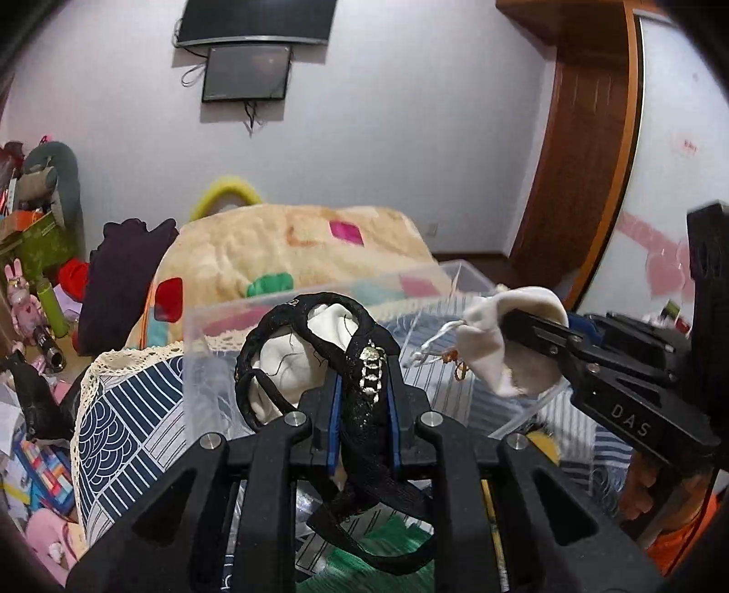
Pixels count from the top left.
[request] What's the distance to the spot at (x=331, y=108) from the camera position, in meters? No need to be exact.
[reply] about 1.17 meters
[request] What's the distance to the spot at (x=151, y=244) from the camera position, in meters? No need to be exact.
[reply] about 0.53 meters
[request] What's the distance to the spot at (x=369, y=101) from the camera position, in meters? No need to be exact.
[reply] about 1.21 meters
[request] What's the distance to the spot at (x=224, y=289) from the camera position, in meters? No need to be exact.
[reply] about 0.49 meters
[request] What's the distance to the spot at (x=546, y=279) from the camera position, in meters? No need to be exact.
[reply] about 1.85 meters
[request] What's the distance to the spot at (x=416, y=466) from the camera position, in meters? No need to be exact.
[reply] about 0.06 meters
